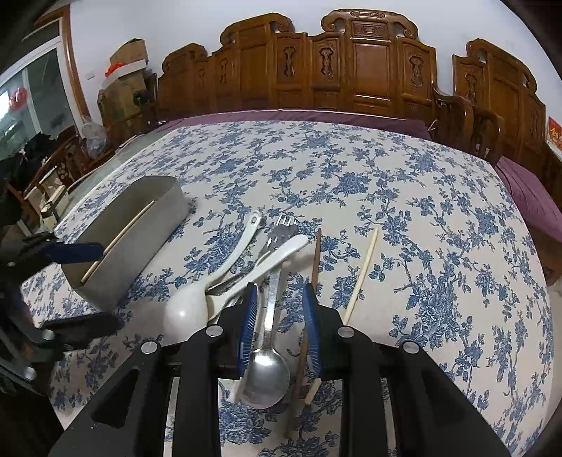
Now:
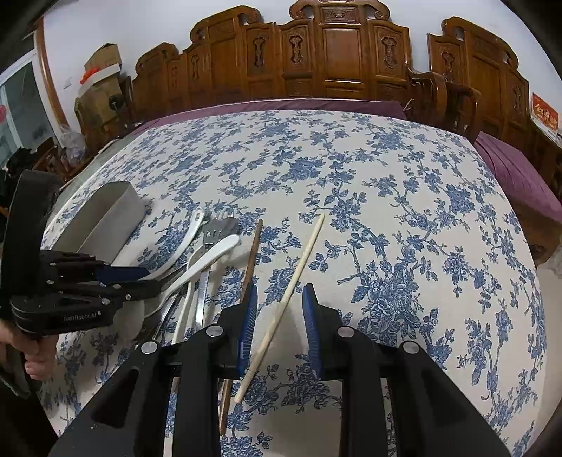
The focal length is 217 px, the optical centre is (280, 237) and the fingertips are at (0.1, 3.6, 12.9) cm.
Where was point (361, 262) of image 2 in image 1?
[412, 274]
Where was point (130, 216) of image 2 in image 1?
[174, 212]
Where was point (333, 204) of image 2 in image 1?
[383, 219]
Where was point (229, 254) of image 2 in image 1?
[290, 260]
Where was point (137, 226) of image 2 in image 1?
[180, 224]
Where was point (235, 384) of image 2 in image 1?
[304, 386]
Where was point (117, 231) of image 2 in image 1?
[159, 227]
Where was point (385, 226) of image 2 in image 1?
[428, 243]
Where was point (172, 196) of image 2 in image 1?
[219, 197]
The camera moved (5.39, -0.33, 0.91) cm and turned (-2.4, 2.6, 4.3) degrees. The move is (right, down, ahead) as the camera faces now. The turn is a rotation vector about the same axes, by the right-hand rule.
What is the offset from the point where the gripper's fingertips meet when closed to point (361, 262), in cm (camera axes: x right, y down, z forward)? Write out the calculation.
Same point in image 1: (412, 274)
Lens distortion: too large to triangulate
Depth by eye ≈ 18.7 cm
Right of the camera ≈ 7.4 cm
Down from the camera ≈ 2.3 cm
Offset = (right, down, depth) - fingertips = (7.4, 2.3, 18.7) - (0.1, 3.6, 12.9) = (7.3, -1.3, 5.8) cm
Between the fingers? no
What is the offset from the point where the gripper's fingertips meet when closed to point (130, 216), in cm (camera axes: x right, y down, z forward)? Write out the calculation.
Same point in image 1: (174, 212)
Lens distortion: too large to triangulate
Depth by eye ≈ 25.4 cm
Right of the camera ≈ -21.3 cm
Down from the camera ≈ -3.0 cm
Offset = (right, down, depth) - fingertips = (-21.3, -3.0, 25.4) - (0.1, 3.6, 12.9) = (-21.4, -6.6, 12.5) cm
Between the fingers? no
